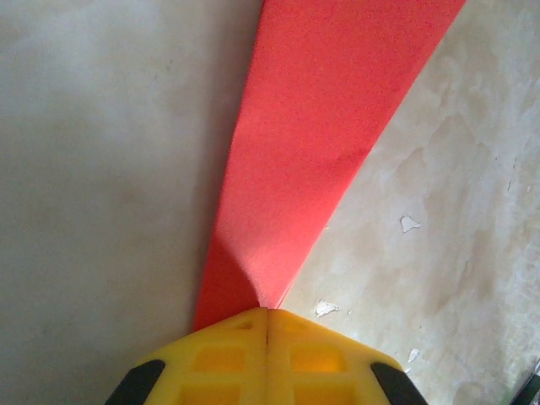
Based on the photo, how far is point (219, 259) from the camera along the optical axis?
7.9 cm

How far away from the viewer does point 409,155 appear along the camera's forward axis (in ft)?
0.41

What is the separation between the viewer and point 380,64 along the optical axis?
0.09 m

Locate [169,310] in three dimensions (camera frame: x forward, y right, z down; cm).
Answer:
(7.6, -2.2, 2.4)

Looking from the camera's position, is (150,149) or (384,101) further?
(384,101)

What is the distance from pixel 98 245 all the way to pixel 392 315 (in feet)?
0.40

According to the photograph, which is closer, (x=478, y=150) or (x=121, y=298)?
(x=121, y=298)

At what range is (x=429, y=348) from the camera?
0.17 m

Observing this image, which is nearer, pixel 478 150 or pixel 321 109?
pixel 321 109

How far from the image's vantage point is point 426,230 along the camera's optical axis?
0.14m

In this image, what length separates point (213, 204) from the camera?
79 mm

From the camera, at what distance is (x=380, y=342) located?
0.14 meters

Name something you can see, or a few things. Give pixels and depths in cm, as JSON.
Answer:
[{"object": "table", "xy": [102, 169], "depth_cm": 6.3}, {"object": "folded red paper", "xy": [329, 143], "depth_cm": 8.7}]

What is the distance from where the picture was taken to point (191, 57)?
0.07m

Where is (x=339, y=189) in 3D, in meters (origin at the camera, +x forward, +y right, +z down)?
(0.093, 0.021, -0.004)

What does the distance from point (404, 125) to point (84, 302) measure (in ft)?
0.37

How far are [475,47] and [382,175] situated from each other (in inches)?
3.15

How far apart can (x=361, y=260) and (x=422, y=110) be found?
62 millimetres
